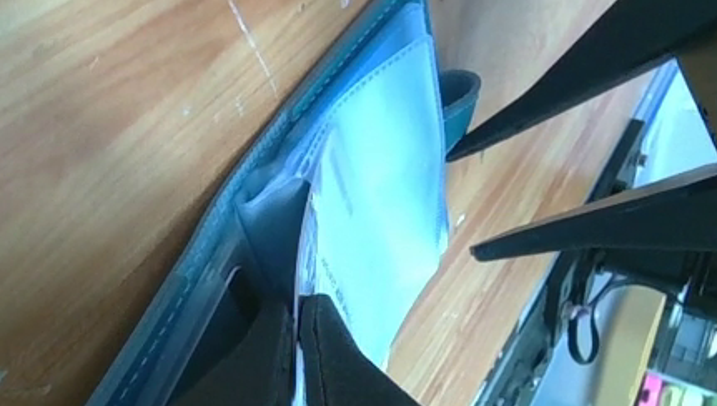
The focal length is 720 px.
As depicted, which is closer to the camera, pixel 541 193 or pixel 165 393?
pixel 165 393

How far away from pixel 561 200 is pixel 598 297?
0.14 meters

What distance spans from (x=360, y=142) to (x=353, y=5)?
0.03 metres

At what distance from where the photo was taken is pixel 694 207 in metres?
0.17

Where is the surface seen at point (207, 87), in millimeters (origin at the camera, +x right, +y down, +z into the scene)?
(-27, -21, 126)

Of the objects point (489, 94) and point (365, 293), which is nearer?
point (365, 293)

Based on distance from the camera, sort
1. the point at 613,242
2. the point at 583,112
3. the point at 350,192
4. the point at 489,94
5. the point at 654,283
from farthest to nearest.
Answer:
the point at 654,283 > the point at 583,112 > the point at 489,94 > the point at 613,242 > the point at 350,192

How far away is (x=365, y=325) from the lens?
19.2 cm

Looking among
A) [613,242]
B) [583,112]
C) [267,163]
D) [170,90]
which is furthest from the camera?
[583,112]

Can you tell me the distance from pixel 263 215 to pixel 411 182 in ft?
0.20

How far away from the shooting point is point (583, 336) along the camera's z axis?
51.5cm

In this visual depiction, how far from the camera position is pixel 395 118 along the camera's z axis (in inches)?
6.75

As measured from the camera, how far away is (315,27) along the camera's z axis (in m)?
0.15

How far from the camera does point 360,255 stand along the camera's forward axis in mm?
180

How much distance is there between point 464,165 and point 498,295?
0.12 m

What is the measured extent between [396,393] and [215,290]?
0.05 metres

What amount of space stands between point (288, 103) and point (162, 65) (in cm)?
3.8

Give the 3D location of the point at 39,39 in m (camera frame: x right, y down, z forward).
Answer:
(-0.043, -0.022, 0.093)

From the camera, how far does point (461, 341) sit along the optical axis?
32.1 centimetres

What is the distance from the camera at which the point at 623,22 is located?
0.17 meters

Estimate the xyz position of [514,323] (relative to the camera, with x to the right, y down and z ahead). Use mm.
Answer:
(85, 67, 403)

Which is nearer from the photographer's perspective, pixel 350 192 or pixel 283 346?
pixel 283 346

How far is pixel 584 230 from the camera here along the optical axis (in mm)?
195
